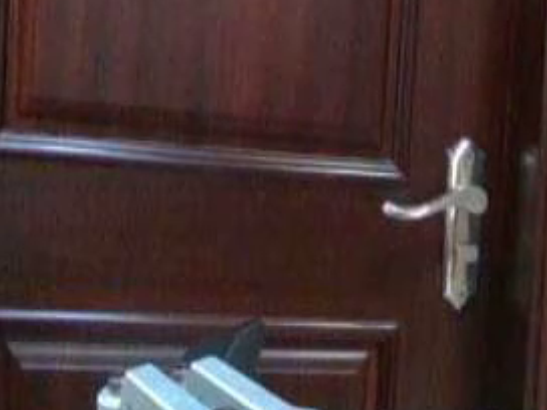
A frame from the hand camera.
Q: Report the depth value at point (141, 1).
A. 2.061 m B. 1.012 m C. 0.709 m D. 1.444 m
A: C
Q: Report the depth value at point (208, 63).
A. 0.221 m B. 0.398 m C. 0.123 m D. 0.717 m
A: D
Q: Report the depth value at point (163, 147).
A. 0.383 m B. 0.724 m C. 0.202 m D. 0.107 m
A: B
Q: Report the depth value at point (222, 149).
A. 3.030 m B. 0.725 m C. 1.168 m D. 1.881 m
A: B
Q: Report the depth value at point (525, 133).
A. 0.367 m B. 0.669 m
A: B
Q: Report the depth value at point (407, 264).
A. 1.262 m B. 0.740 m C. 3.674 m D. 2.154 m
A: B
